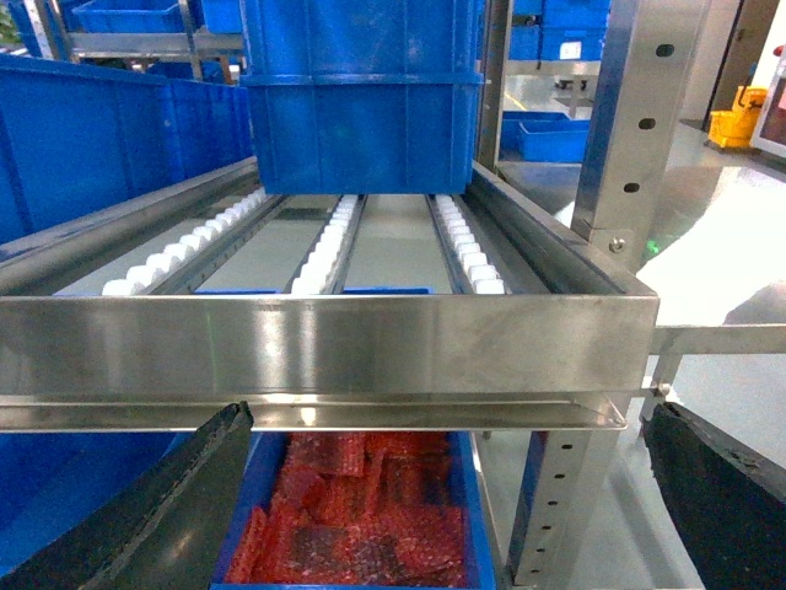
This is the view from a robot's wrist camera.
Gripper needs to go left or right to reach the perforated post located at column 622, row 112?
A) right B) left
A) right

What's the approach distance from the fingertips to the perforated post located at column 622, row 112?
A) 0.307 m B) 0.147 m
A) 0.307 m

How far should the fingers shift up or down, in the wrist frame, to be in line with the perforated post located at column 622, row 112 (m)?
Up: 0.011 m

